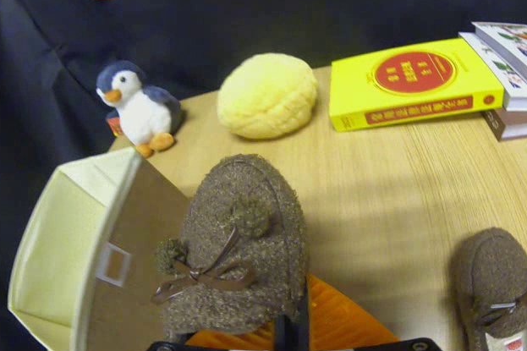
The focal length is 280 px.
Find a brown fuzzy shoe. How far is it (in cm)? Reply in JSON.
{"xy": [238, 247], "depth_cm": 12.3}
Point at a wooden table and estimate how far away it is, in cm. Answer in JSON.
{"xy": [403, 186], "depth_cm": 32.3}
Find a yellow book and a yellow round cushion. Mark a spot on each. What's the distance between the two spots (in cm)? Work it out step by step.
Yellow book: pixel (411, 85), depth ~ 36.7 cm
Yellow round cushion: pixel (266, 95), depth ~ 37.6 cm
Difference in the image plane ~ 21.1 cm
Depth difference = 37.6 - 36.7 = 0.9 cm
Total distance = sqrt(difference in the image plane**2 + depth difference**2) = sqrt(21.1**2 + 0.9**2) = 21.1 cm
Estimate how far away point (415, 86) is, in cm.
36.2
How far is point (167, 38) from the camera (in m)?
0.621
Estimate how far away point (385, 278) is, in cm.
26.1
